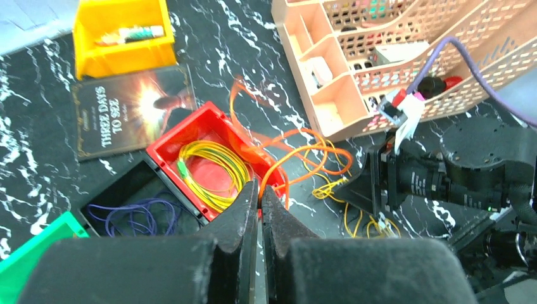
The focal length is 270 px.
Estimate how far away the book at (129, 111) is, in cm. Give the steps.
Real span ≈ 20.3 cm
Opposite edges: (77, 122), (194, 99)
Span in the image = √((194 - 77)² + (122 - 99)²) = 119 px
Distance from the camera = focal length · real span / span in the image = 270 · 20.3 / 119 = 46.1 cm
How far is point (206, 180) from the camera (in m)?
0.453
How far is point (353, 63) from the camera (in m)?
0.557
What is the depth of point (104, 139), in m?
0.460
